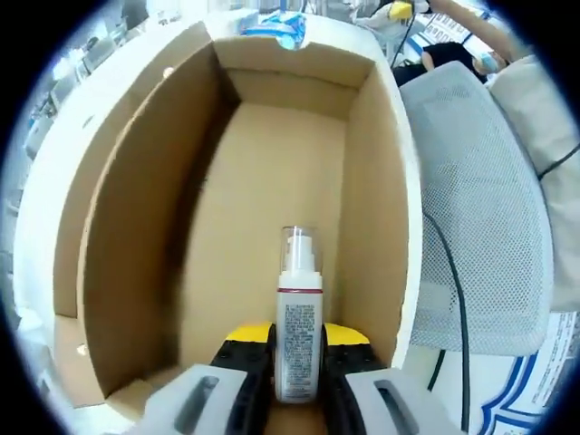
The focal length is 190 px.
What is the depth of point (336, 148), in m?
0.184
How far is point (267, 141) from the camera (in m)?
0.170
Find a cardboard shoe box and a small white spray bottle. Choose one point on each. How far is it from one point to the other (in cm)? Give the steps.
Cardboard shoe box: at (263, 138), depth ≈ 17.0 cm
Small white spray bottle: at (299, 322), depth ≈ 10.1 cm
Difference in the image plane ≈ 15.0 cm
Depth difference = 17.0 - 10.1 = 6.9 cm
Straight-line distance = √(difference in the image plane² + depth difference²) = √(15.0² + 6.9²) = 16.5 cm
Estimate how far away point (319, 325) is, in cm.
10.0
